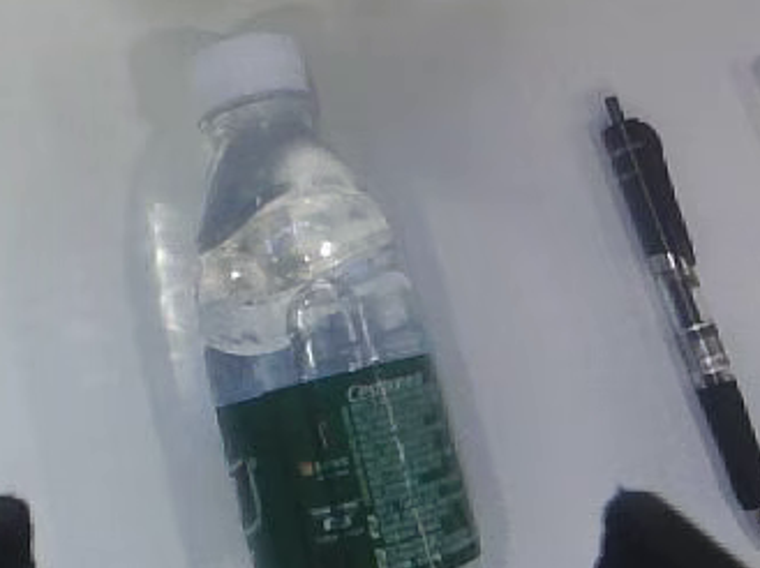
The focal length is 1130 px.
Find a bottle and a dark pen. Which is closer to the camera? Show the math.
Bottle: at (336, 430), depth ≈ 27.5 cm
Dark pen: at (634, 146), depth ≈ 34.8 cm
Compare the depths: 27.5 < 34.8
Closer: bottle
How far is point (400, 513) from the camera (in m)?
0.274
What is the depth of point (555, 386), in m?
0.343
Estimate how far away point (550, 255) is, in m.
0.348
